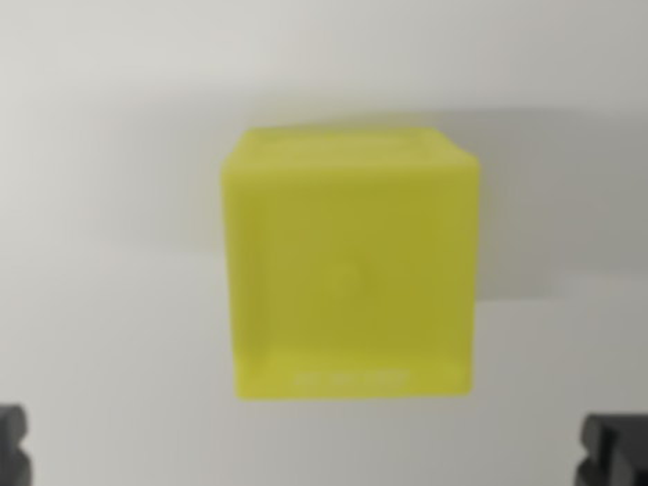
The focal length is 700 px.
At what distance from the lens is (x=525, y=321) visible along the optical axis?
21.6 centimetres

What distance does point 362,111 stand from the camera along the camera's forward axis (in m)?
0.197

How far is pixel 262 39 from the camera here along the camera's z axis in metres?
0.191

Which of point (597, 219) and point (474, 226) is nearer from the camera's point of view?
point (474, 226)

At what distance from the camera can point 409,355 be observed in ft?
0.531

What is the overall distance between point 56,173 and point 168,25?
53 mm

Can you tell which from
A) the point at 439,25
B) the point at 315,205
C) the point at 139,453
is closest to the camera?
the point at 315,205

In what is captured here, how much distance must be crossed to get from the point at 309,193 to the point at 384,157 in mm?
21

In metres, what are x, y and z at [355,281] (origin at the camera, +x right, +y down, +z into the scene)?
(0.007, 0.009, 0.157)

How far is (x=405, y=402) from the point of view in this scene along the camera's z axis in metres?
0.224

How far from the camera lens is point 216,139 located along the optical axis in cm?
19.8

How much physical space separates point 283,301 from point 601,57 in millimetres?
113

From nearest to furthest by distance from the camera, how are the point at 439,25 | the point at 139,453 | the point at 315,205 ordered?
the point at 315,205 → the point at 439,25 → the point at 139,453

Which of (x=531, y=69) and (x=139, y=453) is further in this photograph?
(x=139, y=453)

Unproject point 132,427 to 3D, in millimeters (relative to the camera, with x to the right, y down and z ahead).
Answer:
(-62, 59, 225)

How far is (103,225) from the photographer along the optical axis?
205mm

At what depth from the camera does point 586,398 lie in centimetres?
22.4

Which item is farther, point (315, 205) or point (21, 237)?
point (21, 237)

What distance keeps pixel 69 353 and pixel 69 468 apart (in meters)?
0.041

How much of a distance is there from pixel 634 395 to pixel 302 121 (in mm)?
135

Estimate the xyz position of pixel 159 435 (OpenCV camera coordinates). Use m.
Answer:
(-0.053, 0.062, 0.226)

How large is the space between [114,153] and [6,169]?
3.1 centimetres

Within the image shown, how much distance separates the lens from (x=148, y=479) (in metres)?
0.230
